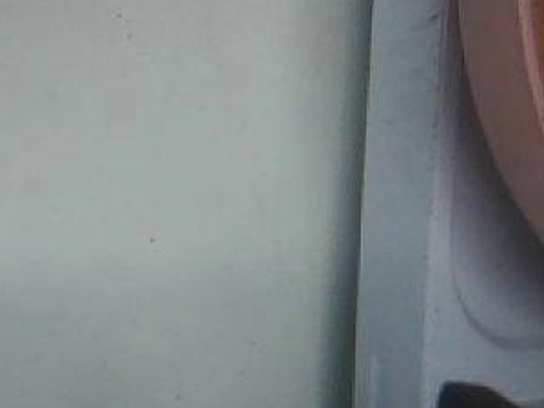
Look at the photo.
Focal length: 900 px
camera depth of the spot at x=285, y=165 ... 28 centimeters
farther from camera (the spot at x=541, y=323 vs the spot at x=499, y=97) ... the spot at x=541, y=323
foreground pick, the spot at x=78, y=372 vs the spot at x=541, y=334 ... the spot at x=78, y=372
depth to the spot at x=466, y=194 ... 26 centimeters
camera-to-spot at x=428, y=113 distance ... 25 centimeters
